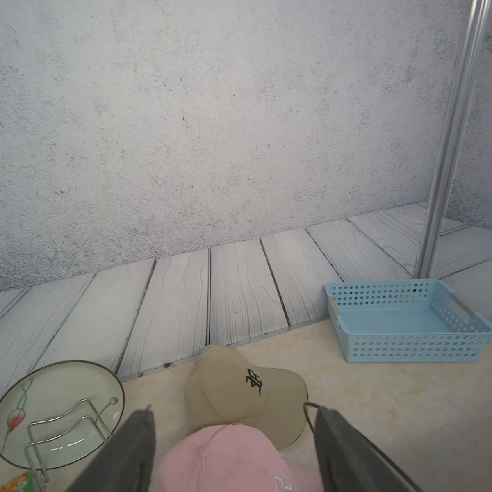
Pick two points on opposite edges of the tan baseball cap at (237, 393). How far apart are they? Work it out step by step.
Real span ≈ 22.2 cm
Edges: (186, 381), (302, 409)
Apparent span = √((302 − 186)² + (409 − 381)²) = 119 px
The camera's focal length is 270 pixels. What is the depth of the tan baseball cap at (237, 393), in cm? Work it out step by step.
Distance from the camera = focal length × real span ÷ apparent span = 270 × 22.2 ÷ 119 = 50.4 cm
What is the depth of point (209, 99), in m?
0.536
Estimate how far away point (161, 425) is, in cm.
50.5
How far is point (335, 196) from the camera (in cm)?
70.2
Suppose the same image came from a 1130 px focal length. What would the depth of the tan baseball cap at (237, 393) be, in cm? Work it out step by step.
Distance from the camera = focal length × real span ÷ apparent span = 1130 × 22.2 ÷ 119 = 210.8 cm
